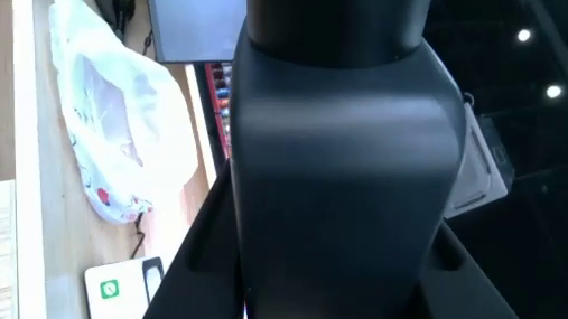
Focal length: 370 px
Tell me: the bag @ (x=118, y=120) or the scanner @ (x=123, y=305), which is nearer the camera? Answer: That's the scanner.
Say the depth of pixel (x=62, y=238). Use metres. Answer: Approximately 0.351 m.
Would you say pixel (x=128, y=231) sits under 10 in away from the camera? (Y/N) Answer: N.
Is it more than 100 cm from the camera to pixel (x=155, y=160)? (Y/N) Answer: N.
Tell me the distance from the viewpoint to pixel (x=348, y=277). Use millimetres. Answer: About 71 mm.
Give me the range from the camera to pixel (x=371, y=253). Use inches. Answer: It's roughly 2.6 in from the lens.
